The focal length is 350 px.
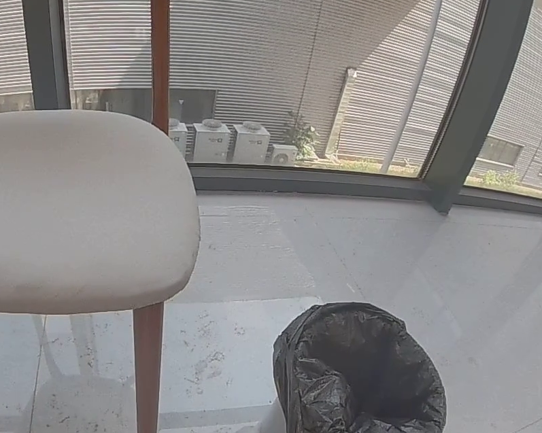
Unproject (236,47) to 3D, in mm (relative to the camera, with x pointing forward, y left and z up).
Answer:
(1006, 72, 484)

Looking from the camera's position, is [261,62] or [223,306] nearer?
[223,306]

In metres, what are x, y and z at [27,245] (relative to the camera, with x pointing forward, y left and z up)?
(0.212, 0.172, -0.017)

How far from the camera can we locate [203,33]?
94.4 centimetres

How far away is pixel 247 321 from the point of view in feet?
2.602

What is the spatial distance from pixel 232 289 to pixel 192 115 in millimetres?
558

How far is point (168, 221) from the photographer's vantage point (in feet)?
0.920

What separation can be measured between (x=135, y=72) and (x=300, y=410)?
91.3cm

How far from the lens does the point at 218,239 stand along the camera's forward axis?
1007 mm

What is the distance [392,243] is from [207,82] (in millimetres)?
784

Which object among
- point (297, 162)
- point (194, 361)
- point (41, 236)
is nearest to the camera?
point (41, 236)

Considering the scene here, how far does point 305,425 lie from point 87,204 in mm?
336

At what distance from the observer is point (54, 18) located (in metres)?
0.663

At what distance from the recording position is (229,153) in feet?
3.992

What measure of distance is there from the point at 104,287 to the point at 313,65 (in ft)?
3.527

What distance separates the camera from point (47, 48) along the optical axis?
67.0 cm

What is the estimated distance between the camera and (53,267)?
0.204m

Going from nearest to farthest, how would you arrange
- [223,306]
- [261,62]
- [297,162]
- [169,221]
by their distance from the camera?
[169,221] → [223,306] → [261,62] → [297,162]

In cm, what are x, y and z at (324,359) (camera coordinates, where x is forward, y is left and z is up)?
(52.2, -8.9, -20.7)

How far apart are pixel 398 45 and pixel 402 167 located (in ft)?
1.611

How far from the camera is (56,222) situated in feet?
0.790

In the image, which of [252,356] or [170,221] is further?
[252,356]

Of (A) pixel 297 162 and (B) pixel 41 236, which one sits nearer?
(B) pixel 41 236
